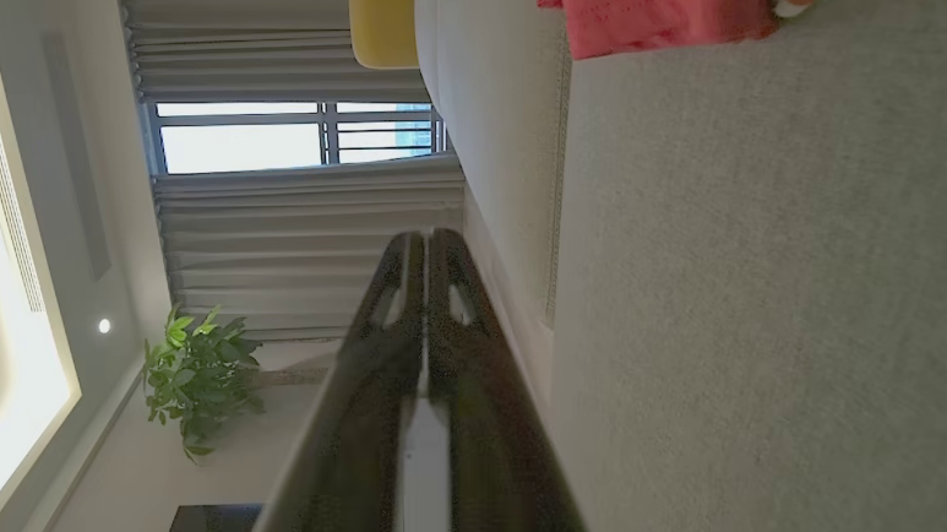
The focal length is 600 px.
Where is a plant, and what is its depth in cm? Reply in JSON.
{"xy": [199, 374], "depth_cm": 333.3}
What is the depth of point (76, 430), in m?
3.364
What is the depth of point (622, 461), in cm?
28.4
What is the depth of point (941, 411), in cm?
12.4
